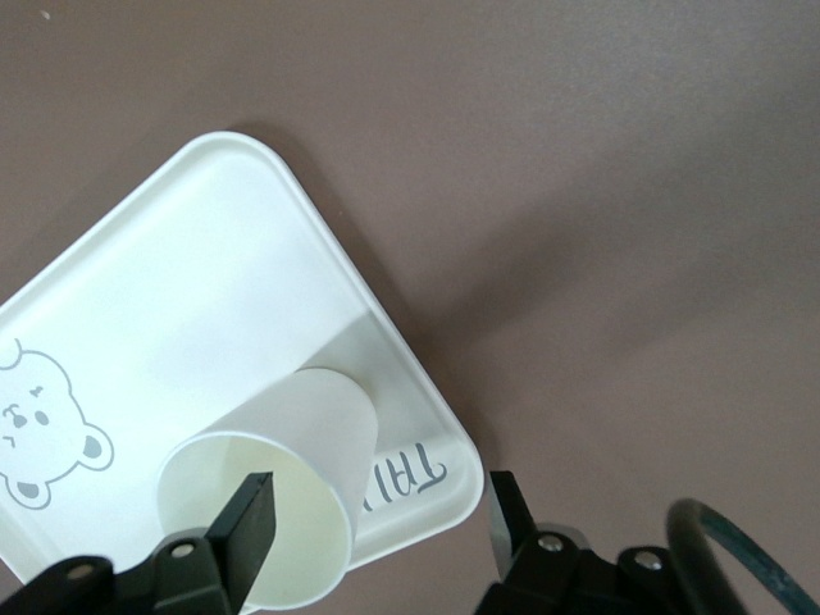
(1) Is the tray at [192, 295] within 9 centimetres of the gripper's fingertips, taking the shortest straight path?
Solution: No.
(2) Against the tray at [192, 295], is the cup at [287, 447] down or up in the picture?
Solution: Down.
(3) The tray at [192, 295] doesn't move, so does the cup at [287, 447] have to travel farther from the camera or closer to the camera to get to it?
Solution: Farther.
